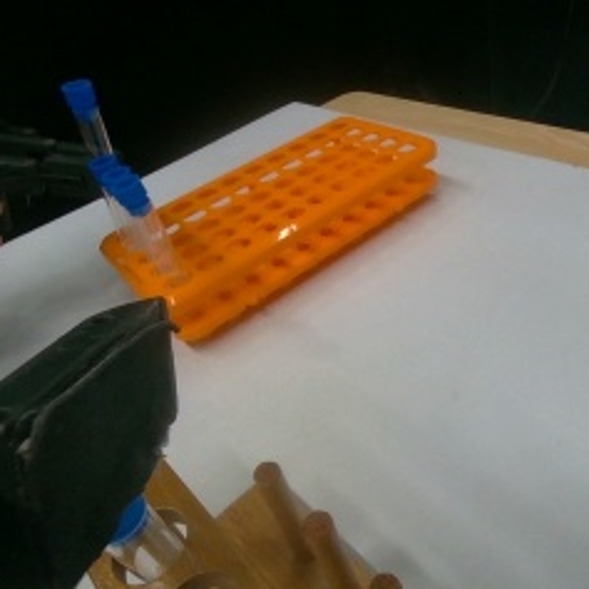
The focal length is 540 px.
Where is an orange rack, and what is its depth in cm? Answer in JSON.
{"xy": [259, 224], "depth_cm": 37.5}
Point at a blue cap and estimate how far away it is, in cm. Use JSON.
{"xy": [78, 88], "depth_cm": 31.0}
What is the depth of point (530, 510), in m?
0.233
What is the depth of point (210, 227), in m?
0.393
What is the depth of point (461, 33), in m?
1.554
